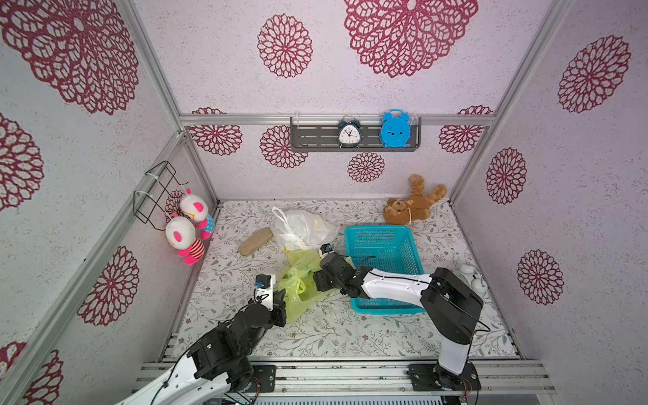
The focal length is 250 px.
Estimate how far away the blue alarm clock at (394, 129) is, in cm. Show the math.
Edges: (379, 129), (410, 129)
True size ≈ 11.2 cm
Apparent size = 410 − 379 = 31 px
Depth = focal length × true size / apparent size = 250 × 11.2 / 31 = 90.3 cm
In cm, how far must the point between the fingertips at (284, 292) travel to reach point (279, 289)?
3.0
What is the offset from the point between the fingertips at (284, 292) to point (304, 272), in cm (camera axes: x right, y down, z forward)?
5.7, -5.5, 2.4
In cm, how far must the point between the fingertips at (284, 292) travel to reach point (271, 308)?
10.5
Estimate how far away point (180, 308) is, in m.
0.934
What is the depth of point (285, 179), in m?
1.190
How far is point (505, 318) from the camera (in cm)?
92.5
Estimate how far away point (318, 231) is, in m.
1.033
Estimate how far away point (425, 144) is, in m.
1.059
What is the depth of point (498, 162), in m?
0.975
